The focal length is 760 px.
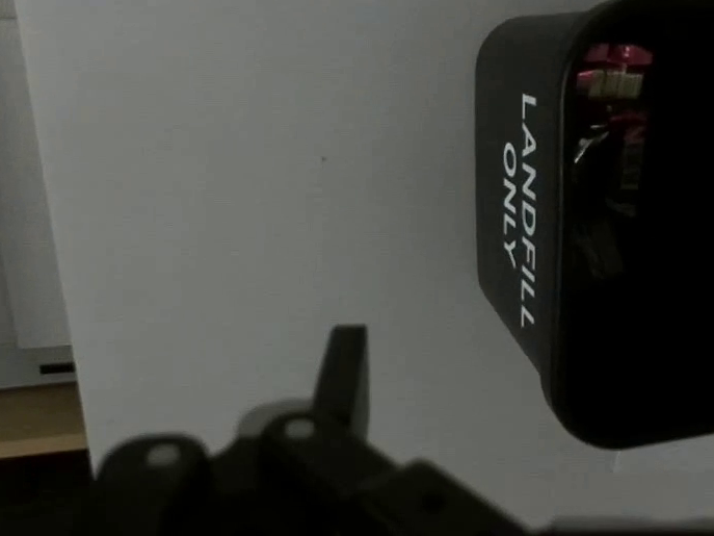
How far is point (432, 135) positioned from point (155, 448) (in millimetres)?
355

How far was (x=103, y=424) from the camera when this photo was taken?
467 mm

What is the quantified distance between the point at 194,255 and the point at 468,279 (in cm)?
16.3

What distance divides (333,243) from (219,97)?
10.3cm

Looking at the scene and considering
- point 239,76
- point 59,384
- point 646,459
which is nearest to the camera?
point 239,76

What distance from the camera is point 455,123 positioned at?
0.441m

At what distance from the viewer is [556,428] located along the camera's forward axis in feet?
1.683

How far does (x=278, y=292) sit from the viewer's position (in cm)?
45.6

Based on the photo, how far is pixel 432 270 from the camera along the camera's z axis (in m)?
0.465

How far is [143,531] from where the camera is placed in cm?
9.5

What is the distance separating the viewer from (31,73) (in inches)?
15.85

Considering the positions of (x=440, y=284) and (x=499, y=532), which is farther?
(x=440, y=284)

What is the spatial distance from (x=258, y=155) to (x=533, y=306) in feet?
0.583

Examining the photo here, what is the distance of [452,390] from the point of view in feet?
1.613

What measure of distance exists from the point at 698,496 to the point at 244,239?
0.390 m

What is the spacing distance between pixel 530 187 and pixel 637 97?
0.461ft

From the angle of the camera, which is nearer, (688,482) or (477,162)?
(477,162)

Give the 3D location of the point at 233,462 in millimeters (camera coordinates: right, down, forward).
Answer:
(-18, 29, 118)

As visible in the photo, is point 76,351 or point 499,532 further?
point 76,351

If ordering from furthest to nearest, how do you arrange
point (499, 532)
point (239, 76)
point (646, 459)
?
point (646, 459) → point (239, 76) → point (499, 532)

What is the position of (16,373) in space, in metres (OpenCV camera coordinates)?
(-0.249, 0.077, 0.588)

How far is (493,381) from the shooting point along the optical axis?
0.494 m

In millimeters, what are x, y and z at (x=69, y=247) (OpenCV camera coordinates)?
(-156, -11, 432)
